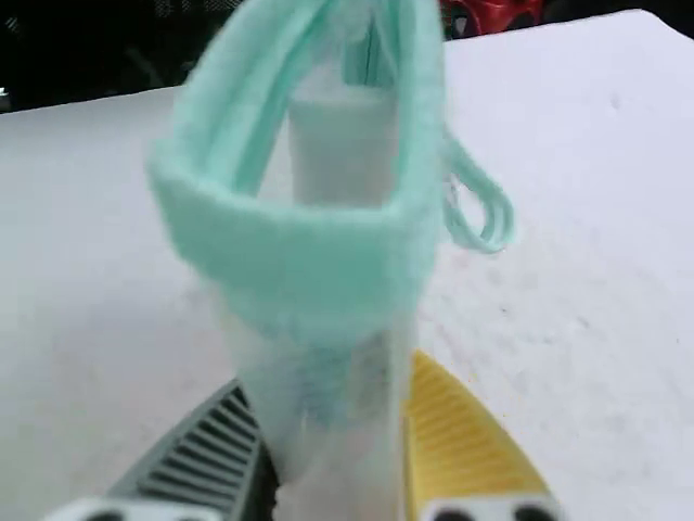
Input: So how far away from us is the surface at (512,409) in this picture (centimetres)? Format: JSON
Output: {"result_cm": 26}
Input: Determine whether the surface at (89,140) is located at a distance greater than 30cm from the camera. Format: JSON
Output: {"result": true}
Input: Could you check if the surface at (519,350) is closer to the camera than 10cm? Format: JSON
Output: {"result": false}
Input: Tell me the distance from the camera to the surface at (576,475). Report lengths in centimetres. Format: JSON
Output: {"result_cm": 24}
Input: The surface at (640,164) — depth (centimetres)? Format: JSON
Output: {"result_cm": 42}
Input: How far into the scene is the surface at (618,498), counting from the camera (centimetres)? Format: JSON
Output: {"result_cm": 24}
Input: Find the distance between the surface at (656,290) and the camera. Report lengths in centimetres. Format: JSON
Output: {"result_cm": 32}
